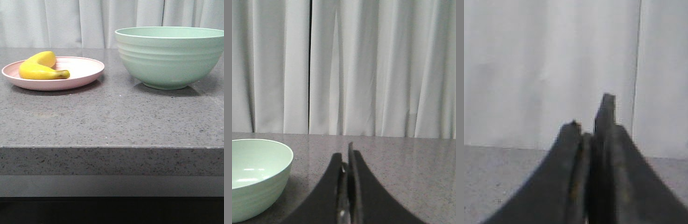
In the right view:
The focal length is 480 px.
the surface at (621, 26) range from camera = 794 mm
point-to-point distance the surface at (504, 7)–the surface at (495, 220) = 751 mm
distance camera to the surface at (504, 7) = 797 mm
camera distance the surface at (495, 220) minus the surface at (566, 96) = -755 mm
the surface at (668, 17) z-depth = 784 mm
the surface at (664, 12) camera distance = 782 mm
